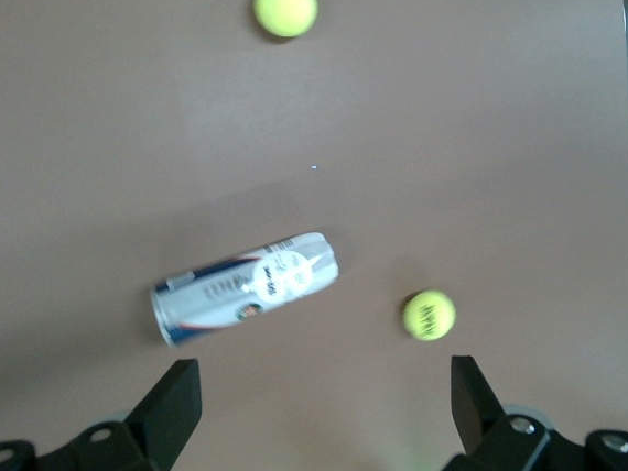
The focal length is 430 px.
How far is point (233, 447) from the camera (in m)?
0.577
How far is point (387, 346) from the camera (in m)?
0.651
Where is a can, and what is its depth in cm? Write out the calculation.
Pixel: (201, 300)
Opposite edges: (155, 317), (333, 254)
Size in pixels = √((333 - 155)² + (317 - 254)²) = 189 px
Real size ≈ 21.1 cm
Distance = focal length · real size / size in pixels = 430 · 21.1 / 189 = 48.0 cm
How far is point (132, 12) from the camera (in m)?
0.477
